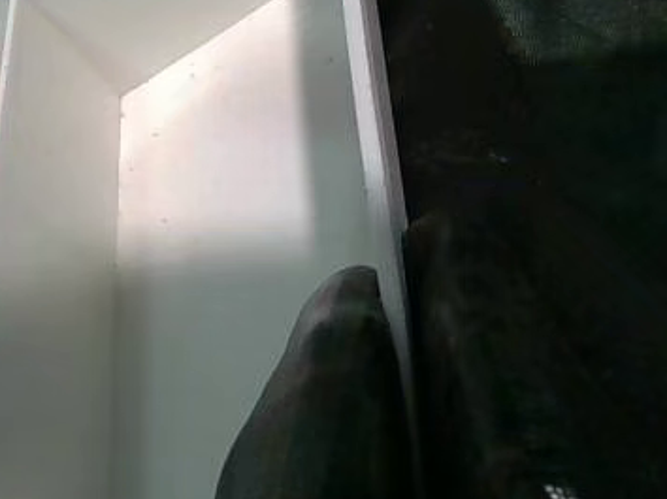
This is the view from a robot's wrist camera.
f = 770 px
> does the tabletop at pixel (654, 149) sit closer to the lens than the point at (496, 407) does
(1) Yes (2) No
(2)
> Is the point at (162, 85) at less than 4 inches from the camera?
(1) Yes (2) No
(2)
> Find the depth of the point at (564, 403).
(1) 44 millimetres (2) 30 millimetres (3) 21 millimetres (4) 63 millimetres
(4)
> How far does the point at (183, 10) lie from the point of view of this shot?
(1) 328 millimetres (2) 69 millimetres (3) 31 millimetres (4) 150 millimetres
(4)
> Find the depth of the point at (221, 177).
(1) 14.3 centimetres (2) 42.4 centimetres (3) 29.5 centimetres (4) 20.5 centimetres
(1)
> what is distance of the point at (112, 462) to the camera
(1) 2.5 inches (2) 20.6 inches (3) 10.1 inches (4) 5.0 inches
(4)
